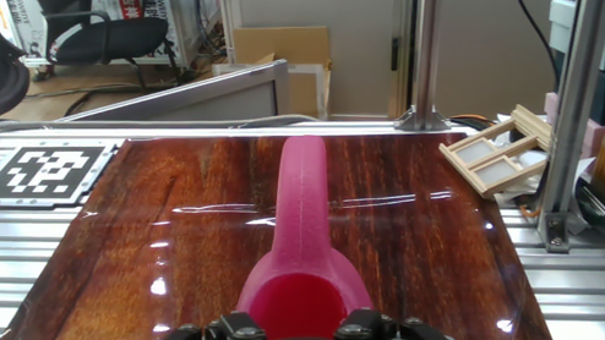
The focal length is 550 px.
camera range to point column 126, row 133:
101.5 cm
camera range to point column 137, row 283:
68.7 cm
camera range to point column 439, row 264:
68.8 cm
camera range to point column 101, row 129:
103.5 cm
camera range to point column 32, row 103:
330.8 cm
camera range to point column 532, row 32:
209.6 cm
